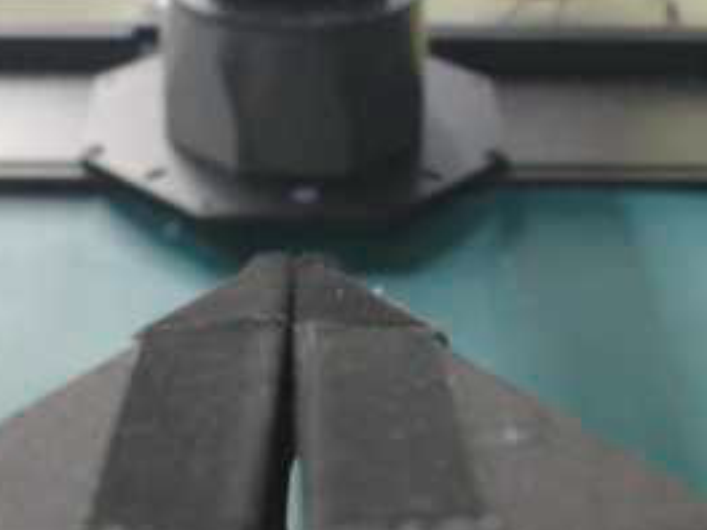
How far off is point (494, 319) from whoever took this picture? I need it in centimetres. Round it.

Roughly 56cm from the viewpoint.

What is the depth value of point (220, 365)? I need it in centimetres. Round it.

It's about 12cm away.

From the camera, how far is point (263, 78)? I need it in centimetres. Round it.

Somewhere near 59cm.

